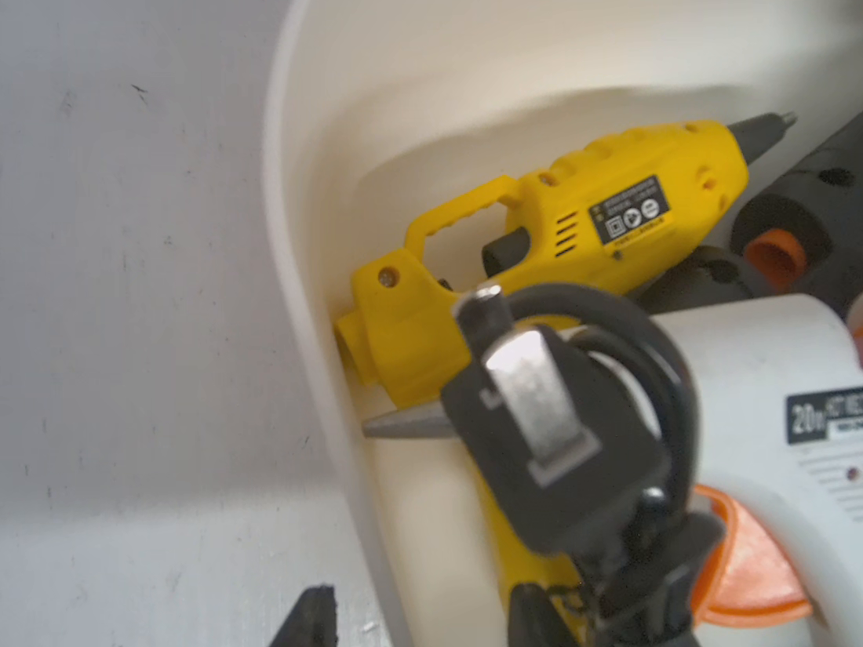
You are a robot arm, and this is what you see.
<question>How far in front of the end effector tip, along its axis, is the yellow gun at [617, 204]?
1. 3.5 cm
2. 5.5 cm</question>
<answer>2</answer>
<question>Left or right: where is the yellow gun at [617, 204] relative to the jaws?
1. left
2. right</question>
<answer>2</answer>
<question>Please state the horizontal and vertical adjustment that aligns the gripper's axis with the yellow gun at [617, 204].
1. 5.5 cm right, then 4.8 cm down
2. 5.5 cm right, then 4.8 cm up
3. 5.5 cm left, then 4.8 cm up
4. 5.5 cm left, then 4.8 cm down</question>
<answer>2</answer>
